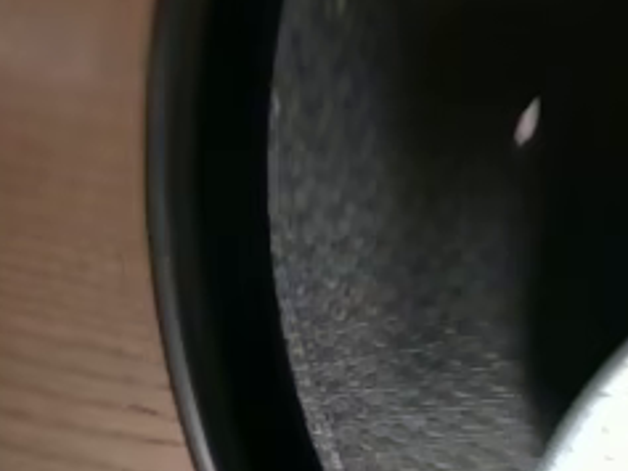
Let me know whether the spot at (427, 350) is farther from the camera than 100 millimeters. Format: JSON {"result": true}
So how far away from us is the spot at (507, 324) in this picture? Report lengths in millimeters. Format: JSON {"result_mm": 163}
Need depth of the spot at (443, 54) from the camera. Report lengths in millimeters. Format: JSON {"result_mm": 162}
Next, the distance between the spot at (337, 136) and the spot at (359, 252). Report lengths in millimeters. Format: JSON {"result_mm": 22}
